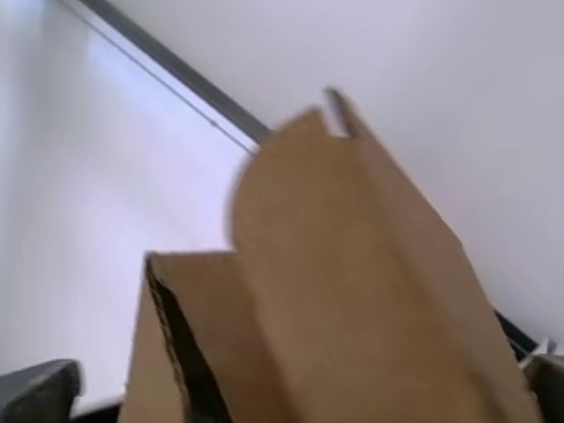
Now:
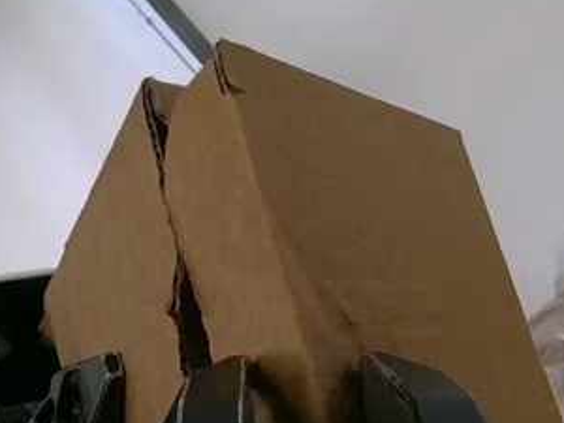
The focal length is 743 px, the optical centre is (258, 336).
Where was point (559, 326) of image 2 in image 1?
out of view
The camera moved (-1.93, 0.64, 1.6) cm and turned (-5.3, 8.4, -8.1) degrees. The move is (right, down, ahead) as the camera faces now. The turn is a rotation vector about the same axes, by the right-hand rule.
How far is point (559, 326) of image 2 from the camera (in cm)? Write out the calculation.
Same point in image 1: out of view, so can't triangulate
Depth by eye ≈ 69.5 cm
